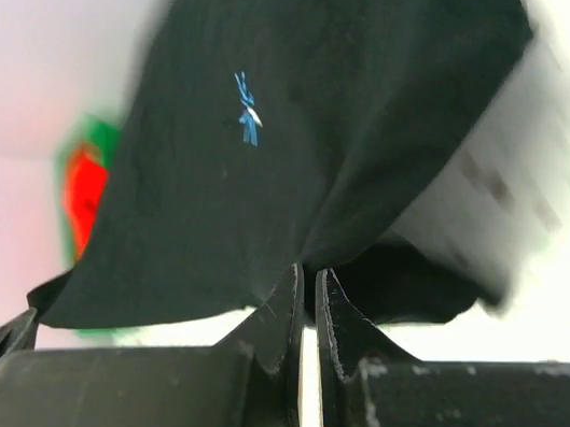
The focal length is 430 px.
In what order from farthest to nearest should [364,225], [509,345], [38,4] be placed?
[38,4]
[509,345]
[364,225]

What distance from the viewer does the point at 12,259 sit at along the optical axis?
83.8 cm

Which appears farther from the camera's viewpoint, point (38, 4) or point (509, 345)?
point (38, 4)

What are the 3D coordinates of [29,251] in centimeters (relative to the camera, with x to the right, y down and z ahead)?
(-50.0, 7.5, 86.0)

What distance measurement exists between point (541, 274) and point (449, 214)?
75mm

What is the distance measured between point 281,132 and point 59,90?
1.685 ft

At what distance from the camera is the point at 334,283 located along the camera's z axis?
0.12 metres

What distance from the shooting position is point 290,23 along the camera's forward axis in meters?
0.32

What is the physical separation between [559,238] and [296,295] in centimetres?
21.7

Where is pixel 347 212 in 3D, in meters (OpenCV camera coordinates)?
(0.029, 0.000, 0.196)

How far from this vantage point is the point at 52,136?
0.81m

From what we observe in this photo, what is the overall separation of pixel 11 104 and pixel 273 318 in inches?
29.79

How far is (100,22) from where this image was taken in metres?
0.55

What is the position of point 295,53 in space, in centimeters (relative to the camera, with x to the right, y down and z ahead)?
(0.8, -11.7, 31.3)

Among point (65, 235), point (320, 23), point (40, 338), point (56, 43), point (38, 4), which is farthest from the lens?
point (65, 235)

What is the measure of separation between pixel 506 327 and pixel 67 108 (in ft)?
2.38

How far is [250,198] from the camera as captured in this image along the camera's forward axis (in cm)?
34.2

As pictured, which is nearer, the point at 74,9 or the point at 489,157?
the point at 489,157

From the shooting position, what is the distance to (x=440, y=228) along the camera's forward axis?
31.4 centimetres

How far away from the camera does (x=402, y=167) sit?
0.679 ft

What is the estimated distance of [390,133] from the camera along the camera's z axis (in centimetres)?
20.8

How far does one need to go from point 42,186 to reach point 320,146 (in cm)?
81.6

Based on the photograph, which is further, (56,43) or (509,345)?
(56,43)
